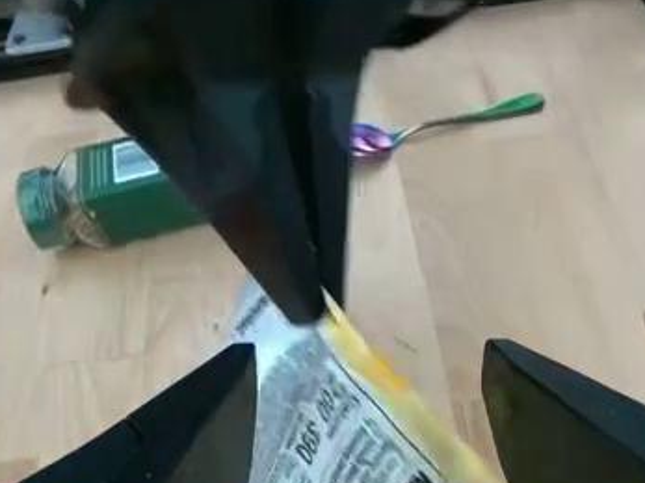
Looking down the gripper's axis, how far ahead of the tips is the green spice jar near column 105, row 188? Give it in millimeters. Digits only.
197

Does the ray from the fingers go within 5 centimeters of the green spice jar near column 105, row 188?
no

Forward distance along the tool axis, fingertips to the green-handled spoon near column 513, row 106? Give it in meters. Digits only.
0.269

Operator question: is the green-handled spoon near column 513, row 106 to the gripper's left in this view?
no

